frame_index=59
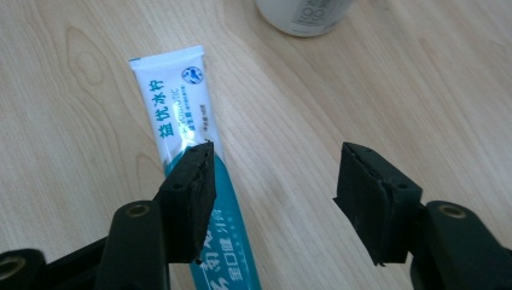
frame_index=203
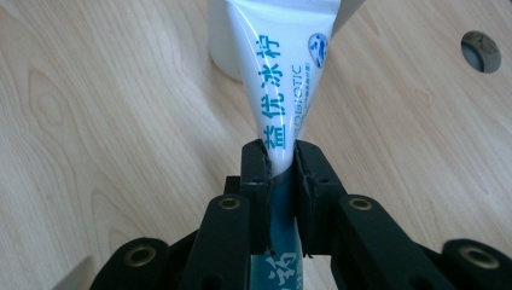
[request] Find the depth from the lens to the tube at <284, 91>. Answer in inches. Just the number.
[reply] 3.4
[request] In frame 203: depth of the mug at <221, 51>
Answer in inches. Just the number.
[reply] 7.3
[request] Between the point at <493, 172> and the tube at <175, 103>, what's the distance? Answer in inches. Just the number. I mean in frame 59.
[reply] 8.8
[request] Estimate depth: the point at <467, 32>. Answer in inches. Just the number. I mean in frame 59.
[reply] 8.3
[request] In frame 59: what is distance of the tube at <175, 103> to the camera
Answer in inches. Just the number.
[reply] 5.9
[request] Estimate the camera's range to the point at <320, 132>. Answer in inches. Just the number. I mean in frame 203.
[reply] 8.5
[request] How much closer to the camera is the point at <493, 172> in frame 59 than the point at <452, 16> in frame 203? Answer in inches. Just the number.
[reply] 3.6
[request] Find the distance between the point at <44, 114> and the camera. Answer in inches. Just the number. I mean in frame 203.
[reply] 7.0
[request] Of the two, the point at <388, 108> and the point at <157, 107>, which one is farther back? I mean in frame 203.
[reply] point at <388, 108>
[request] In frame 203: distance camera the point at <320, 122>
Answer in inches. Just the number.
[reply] 8.6
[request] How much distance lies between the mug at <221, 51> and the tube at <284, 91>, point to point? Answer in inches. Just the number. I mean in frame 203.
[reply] 4.5
